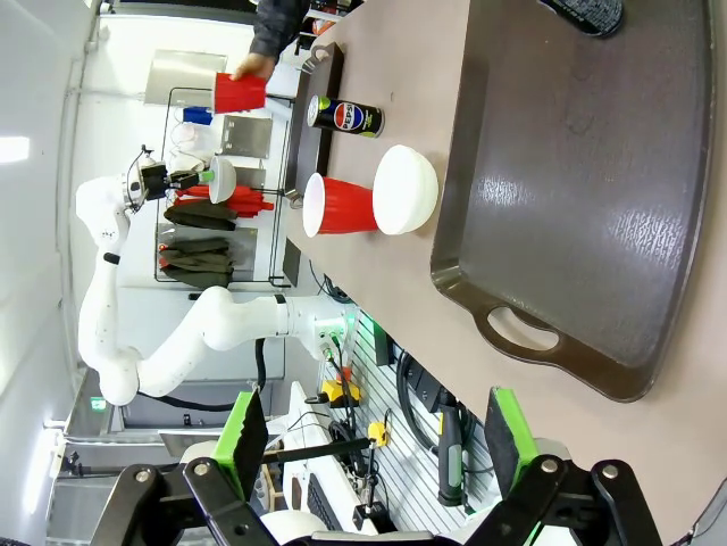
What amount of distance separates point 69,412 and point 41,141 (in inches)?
103.88

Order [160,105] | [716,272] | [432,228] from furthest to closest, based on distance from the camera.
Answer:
[160,105] > [432,228] > [716,272]

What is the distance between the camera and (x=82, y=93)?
115.66 inches

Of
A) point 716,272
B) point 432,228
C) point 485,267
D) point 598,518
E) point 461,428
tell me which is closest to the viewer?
point 598,518

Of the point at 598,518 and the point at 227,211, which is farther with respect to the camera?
the point at 227,211

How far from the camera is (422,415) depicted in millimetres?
779

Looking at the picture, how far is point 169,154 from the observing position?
3445mm

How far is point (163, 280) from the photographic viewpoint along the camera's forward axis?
377.9 cm

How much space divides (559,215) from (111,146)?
13.304 feet

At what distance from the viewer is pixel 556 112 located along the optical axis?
1.039ft

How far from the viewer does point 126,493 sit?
0.260 ft

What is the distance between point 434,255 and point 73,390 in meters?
4.458

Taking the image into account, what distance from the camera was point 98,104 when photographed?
3045 millimetres

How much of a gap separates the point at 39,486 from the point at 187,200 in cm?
294.2

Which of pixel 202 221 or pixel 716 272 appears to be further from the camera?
pixel 202 221

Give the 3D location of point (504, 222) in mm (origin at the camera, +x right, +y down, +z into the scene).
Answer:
(138, -59, 388)

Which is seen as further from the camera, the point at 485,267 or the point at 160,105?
the point at 160,105

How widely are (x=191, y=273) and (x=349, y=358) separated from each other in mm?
3143

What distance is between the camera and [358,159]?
726 millimetres

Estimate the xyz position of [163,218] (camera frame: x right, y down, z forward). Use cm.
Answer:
(-195.6, -61.6, 363.8)

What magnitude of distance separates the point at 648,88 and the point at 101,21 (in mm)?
4422

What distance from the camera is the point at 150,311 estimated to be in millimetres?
3807

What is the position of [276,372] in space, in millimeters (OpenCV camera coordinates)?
(-1032, 1054, 4676)
